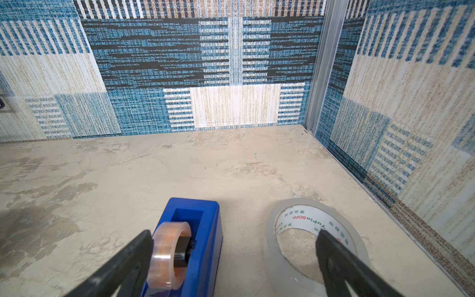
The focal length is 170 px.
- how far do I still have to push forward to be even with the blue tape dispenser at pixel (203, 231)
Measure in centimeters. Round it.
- 5 centimeters in the pointing direction.
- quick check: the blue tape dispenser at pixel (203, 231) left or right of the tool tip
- Left, as far as I can tell.
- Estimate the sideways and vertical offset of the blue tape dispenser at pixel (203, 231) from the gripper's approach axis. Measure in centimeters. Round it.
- It's 3 centimeters to the left and 5 centimeters down.
